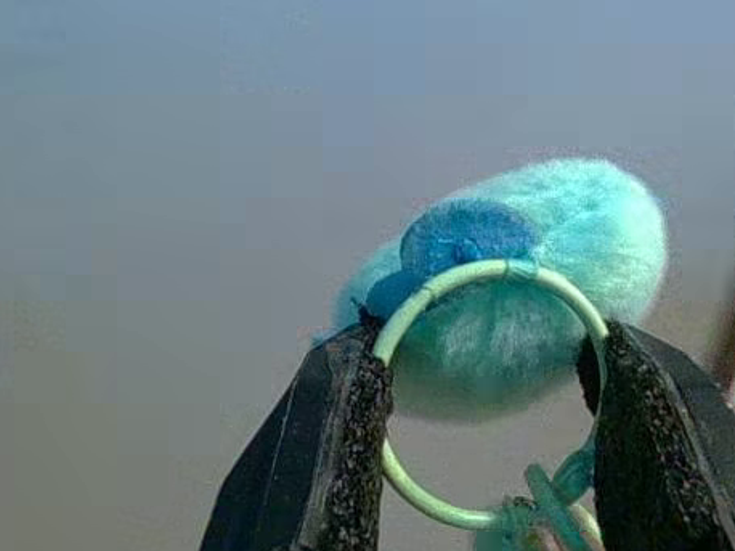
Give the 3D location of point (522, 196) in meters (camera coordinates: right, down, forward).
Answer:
(0.027, -0.014, 0.113)

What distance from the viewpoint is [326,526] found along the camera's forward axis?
0.072m

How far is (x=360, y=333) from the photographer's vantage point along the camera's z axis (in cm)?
10.1

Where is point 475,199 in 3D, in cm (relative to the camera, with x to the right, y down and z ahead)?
(1.9, -1.3, 11.0)

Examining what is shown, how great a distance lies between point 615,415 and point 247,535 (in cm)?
5.3

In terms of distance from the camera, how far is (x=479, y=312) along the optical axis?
107mm

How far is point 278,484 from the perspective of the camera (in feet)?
0.248

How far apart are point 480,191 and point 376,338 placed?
0.034m

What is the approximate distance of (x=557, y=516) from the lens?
0.343ft

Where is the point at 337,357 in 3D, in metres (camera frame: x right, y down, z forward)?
(-0.004, 0.012, 0.094)

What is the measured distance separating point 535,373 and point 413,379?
0.021m

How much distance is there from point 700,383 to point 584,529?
0.034m

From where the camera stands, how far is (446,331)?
4.23 inches

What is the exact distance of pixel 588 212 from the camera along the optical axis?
113 millimetres

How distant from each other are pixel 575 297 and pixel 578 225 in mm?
17

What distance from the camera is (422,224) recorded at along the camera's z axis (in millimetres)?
107

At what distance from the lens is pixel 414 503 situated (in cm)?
10.4

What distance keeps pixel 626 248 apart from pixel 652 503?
0.049m
